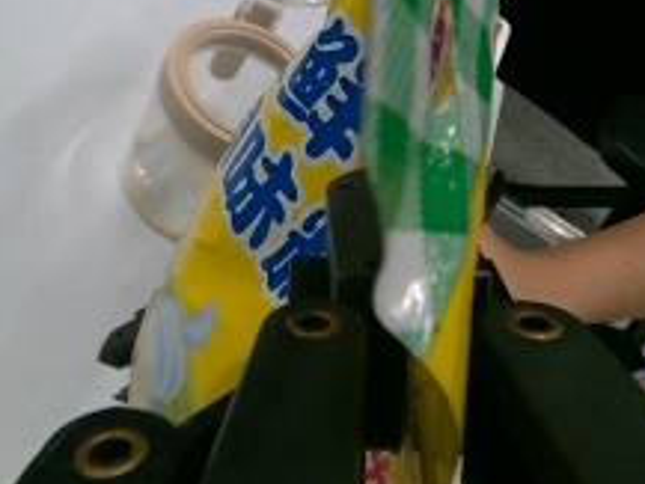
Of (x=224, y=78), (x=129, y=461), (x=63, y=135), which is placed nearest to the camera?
(x=129, y=461)

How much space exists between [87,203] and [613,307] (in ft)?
0.94

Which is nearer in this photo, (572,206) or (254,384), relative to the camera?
(254,384)

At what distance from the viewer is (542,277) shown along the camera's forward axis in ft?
1.13

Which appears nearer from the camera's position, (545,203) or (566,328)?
(566,328)

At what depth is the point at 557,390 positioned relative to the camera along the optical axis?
6.4cm

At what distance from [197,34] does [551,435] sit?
10.90 inches

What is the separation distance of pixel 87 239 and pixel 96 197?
25 millimetres

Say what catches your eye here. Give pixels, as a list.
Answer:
- pouch [283,200]

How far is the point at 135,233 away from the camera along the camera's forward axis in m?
0.34

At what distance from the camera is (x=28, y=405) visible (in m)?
0.28

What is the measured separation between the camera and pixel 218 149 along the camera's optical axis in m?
0.28

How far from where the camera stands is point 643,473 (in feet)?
0.18

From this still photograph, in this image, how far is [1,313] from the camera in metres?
0.29

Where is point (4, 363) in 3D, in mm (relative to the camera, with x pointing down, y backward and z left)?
(54, -285, 140)

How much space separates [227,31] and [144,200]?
0.10 meters

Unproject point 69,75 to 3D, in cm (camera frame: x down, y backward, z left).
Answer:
(-9.6, -36.6, 14.6)

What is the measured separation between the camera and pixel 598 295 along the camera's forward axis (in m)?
0.35
